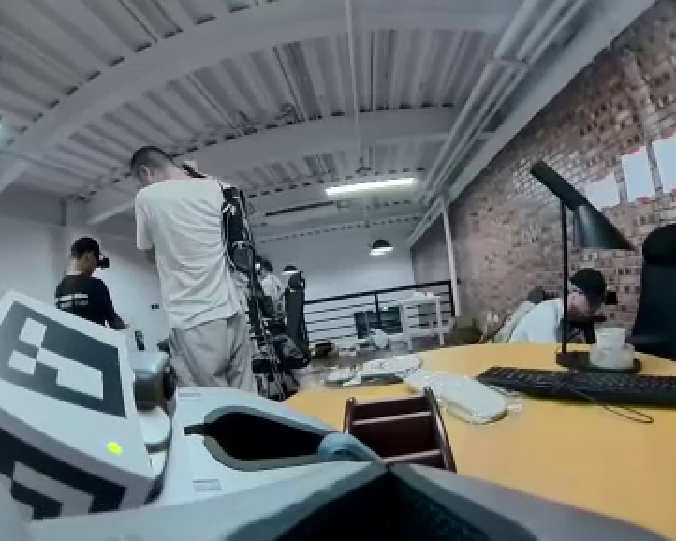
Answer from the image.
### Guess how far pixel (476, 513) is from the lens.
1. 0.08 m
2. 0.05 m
2. 0.05 m

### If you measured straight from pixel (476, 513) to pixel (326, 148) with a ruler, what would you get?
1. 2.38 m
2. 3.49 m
2. 3.49 m

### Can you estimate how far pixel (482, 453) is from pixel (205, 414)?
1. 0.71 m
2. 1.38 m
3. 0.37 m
3. 0.37 m

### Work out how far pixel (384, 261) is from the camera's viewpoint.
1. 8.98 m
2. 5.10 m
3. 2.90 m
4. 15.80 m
2. 5.10 m

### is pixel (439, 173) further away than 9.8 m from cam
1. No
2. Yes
1. No

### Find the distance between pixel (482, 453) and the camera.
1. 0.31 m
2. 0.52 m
1. 0.31 m

